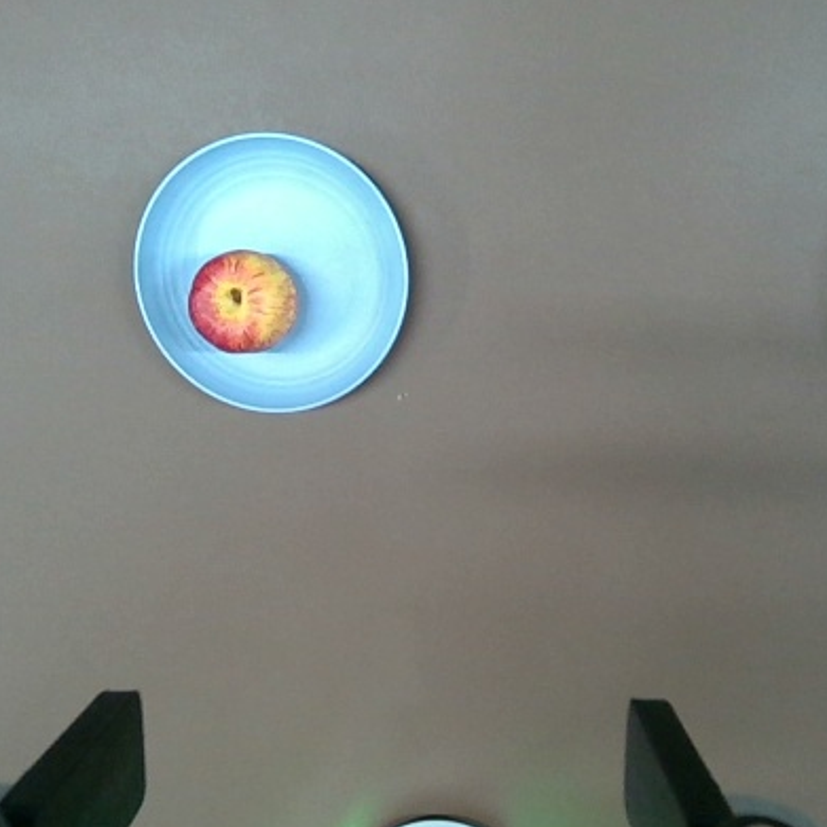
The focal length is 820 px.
The gripper needs to line up with the apple at x=246, y=299; what side-to-side move does that take, in inches? Number only. Use signs: + is right.
Answer: -4.7
Robot, how far forward along the approach axis is the apple at x=246, y=299 from your fingertips, in inches? Number only.
Answer: 15.9
